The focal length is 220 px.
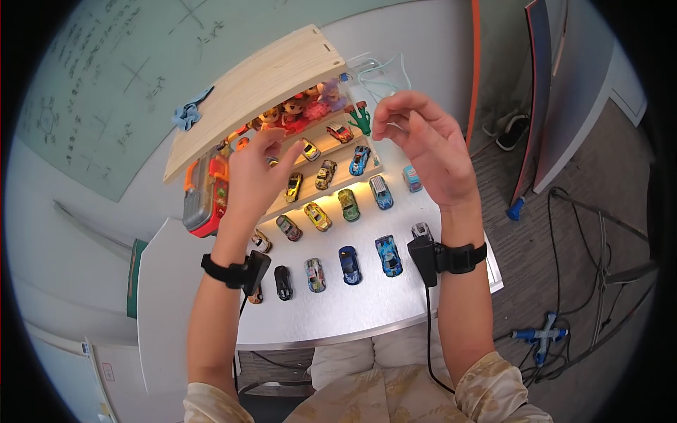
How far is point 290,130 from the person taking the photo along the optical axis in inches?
16.36

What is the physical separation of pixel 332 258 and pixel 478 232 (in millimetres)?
260

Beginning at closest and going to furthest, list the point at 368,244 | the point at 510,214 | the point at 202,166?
the point at 368,244 < the point at 202,166 < the point at 510,214

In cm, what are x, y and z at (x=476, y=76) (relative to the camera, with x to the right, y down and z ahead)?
(52.0, -49.5, 55.8)

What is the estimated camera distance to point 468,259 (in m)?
0.23

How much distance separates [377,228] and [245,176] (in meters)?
0.24

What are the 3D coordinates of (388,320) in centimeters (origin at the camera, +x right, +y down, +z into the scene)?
(9.0, 18.6, 32.6)

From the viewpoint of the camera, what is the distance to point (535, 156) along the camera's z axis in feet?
2.84

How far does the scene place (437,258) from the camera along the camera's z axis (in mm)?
260

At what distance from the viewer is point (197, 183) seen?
435 mm

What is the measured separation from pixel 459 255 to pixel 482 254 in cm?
3.7

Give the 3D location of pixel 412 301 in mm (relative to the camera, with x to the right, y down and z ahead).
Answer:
(130, 154, 326)

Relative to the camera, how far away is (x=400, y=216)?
0.38 metres

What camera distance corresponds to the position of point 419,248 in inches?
10.25

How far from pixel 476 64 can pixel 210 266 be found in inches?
36.45

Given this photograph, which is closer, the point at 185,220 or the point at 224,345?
the point at 224,345

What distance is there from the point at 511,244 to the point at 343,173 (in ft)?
3.33

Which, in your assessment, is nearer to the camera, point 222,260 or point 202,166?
point 222,260

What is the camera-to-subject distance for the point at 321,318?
14.23 inches

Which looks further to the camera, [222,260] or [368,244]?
[368,244]

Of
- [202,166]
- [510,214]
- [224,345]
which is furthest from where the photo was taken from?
[510,214]

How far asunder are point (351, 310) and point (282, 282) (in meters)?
0.14

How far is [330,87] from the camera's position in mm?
341
